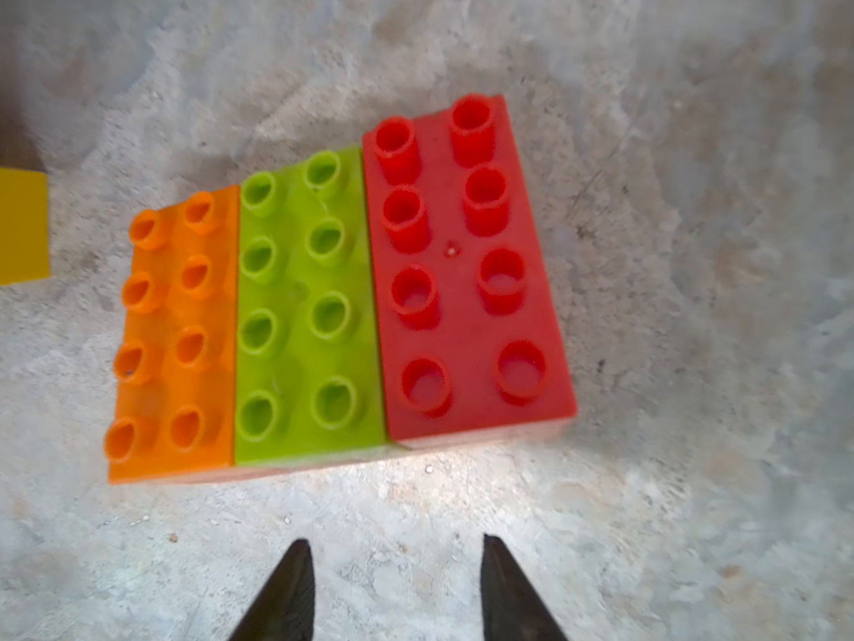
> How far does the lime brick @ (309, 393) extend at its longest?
It comes to about 60 mm.
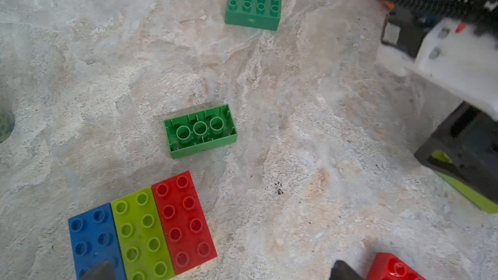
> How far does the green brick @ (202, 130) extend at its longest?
It comes to about 62 mm.
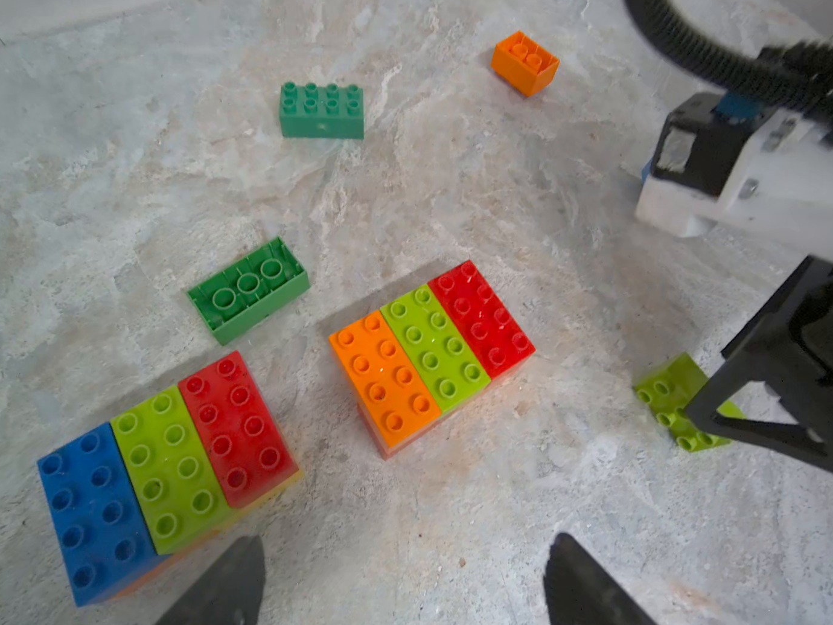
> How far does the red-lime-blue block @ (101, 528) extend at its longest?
It comes to about 64 mm.
